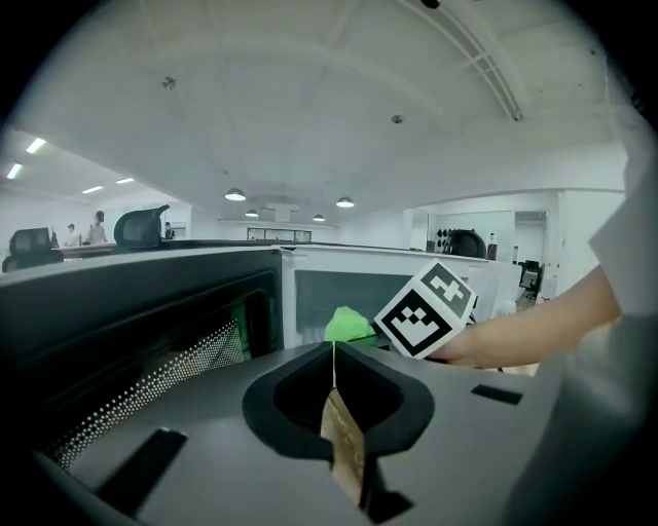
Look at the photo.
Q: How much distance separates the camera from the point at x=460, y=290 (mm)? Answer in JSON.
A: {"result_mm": 133}
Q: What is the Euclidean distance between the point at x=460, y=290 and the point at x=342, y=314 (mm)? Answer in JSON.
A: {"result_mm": 189}
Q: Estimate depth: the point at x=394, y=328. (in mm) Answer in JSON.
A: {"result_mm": 149}
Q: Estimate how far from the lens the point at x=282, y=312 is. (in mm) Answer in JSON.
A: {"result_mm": 212}
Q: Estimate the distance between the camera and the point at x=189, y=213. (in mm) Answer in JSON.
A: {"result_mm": 3994}
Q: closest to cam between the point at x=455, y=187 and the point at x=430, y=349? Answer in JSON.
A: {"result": "point at x=430, y=349"}
